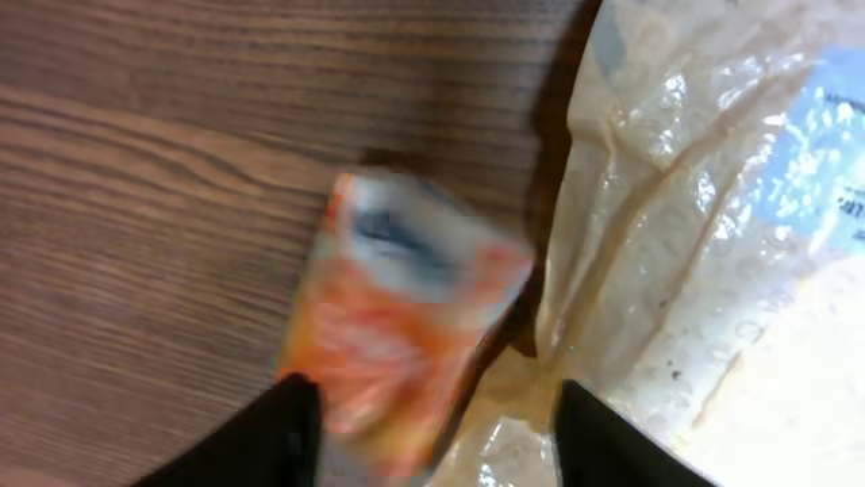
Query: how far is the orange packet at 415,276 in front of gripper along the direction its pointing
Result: Roughly 0.023 meters.
